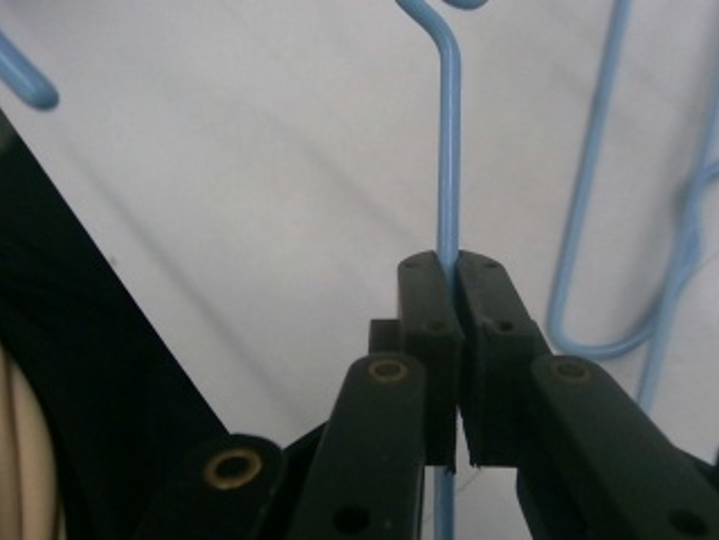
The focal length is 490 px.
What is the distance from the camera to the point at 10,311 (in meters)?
0.305

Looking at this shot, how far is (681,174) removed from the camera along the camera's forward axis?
159 millimetres

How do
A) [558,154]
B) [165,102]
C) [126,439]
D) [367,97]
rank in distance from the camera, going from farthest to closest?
[126,439] > [165,102] > [367,97] > [558,154]

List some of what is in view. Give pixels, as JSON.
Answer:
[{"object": "thin blue wire", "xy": [448, 145]}]

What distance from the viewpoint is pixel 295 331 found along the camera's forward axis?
0.599ft

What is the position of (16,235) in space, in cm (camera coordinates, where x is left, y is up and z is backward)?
(21.7, 2.2, -32.8)

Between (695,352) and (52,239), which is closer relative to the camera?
(695,352)

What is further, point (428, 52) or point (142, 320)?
point (142, 320)

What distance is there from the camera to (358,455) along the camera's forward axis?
55mm

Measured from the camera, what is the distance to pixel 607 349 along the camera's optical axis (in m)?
0.153

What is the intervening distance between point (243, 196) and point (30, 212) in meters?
0.212

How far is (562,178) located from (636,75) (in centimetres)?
4.8

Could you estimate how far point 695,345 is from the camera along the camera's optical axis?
0.148 meters

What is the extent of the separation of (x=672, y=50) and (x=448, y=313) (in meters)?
0.159

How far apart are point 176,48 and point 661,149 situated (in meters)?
0.202

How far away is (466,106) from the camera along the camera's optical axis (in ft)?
0.601

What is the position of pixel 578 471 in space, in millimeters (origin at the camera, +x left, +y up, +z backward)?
(-25, -23, -53)

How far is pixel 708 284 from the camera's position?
0.494 feet
